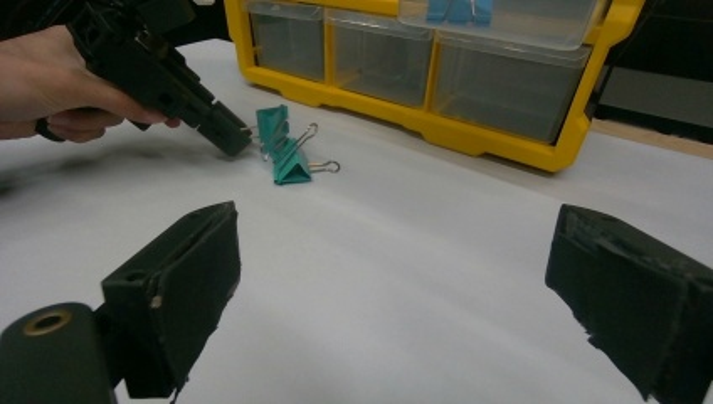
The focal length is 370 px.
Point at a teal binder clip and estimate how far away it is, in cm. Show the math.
Location: (293, 170)
Opposite edges: (277, 106), (310, 181)
Size in pixels = √((310 − 277)² + (181 − 106)²) = 82 px
Actual size ≈ 6.9 cm
Depth = focal length × actual size ÷ size in pixels = 370 × 6.9 ÷ 82 = 31.1 cm
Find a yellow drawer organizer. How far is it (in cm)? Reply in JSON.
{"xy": [461, 93], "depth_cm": 33.1}
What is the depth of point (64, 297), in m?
0.212
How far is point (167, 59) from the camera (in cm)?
28.8
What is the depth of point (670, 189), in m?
0.300
